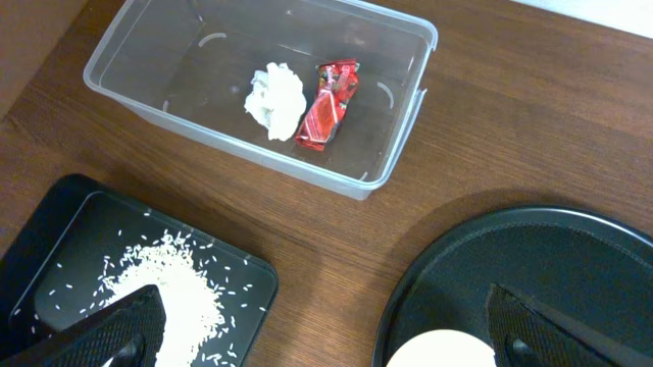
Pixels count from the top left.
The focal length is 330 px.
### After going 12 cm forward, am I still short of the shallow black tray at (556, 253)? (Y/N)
Y

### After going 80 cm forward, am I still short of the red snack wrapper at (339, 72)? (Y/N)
N

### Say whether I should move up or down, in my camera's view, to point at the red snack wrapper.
Up

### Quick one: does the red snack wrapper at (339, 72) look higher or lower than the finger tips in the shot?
Higher

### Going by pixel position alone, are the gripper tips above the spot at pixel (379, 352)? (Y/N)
Y

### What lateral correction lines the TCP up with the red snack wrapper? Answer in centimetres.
1.5 cm to the right

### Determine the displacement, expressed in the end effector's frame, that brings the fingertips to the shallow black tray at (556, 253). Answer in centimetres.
24.7 cm to the right, 15.0 cm down, 21.4 cm forward

